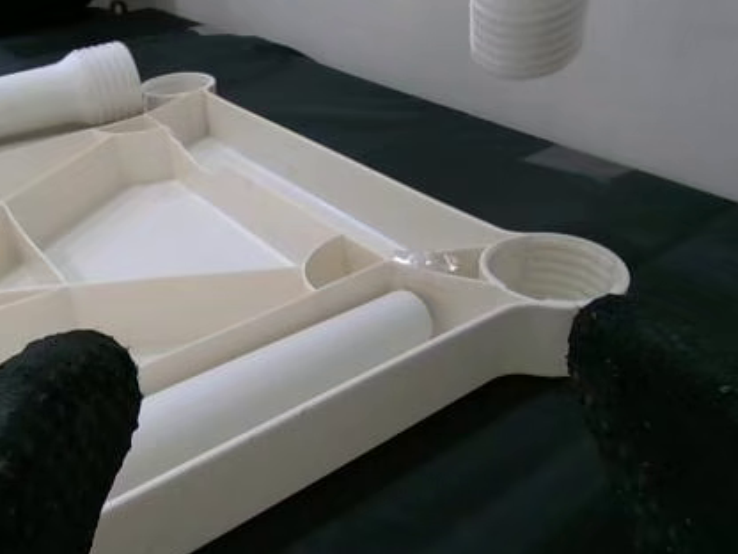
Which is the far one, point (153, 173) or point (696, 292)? Of the two, point (153, 173) and point (696, 292), the farther is point (153, 173).
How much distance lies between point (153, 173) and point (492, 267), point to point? Measured point to point, point (153, 173) and point (492, 267) are 23.0 centimetres apart.
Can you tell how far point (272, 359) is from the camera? From where the picture was taken, point (272, 359) is about 23.6 centimetres away.
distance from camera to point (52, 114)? The distance from the camera to point (52, 114) is 41.9 centimetres.
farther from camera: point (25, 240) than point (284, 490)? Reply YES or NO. YES.
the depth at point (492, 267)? The distance from the camera to point (492, 267) comes out to 27.6 centimetres.
